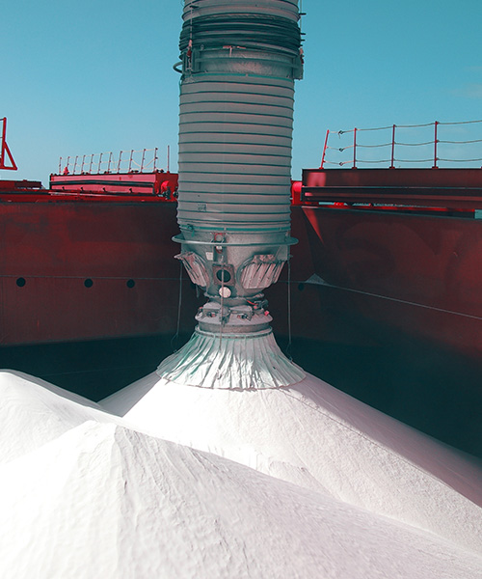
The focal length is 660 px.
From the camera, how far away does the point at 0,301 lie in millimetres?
12742

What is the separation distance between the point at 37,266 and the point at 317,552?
8996 mm

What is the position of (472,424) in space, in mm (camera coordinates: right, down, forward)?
(4030, 2337, 11531)

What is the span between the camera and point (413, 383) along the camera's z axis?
12523 mm

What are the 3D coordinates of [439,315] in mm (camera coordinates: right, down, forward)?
(3506, 452, 11742)

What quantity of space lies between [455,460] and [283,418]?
3.06m

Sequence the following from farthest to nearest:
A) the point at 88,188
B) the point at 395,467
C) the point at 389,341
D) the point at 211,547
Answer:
1. the point at 88,188
2. the point at 389,341
3. the point at 395,467
4. the point at 211,547

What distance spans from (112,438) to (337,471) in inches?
166

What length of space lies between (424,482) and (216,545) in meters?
5.16

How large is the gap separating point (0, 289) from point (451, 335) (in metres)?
8.41

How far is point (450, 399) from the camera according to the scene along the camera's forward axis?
39.0 feet

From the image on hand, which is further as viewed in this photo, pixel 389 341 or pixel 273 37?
pixel 389 341

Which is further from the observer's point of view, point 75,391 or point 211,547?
point 75,391

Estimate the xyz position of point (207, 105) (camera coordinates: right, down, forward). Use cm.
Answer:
(-54, -298, 1077)

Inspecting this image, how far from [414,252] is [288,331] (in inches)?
134

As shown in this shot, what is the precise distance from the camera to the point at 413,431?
38.1 ft

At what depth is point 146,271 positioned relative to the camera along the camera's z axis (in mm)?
13367

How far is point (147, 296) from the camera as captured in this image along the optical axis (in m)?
13.4

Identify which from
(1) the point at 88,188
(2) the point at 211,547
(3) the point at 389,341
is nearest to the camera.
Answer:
(2) the point at 211,547

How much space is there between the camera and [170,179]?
18125 millimetres

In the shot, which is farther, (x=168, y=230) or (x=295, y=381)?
(x=168, y=230)

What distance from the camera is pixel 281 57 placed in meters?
10.9

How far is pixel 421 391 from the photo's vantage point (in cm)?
1239
